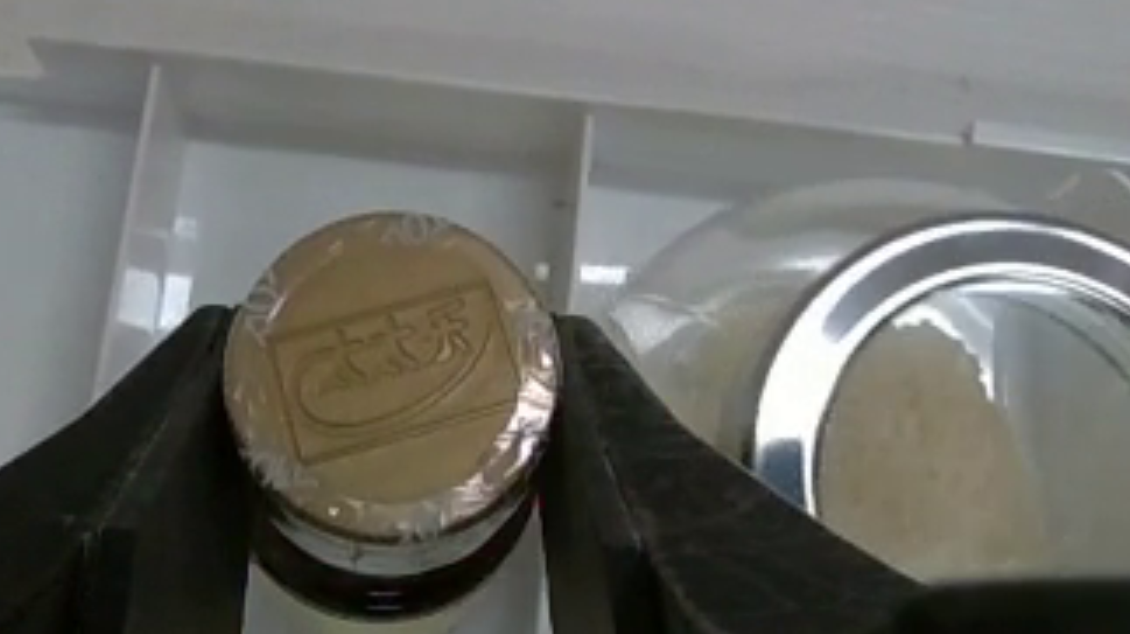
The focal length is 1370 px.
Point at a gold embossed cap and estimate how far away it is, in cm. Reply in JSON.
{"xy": [390, 352], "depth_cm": 11.2}
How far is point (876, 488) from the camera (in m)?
0.249
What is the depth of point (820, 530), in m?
0.086
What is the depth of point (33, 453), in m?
0.102
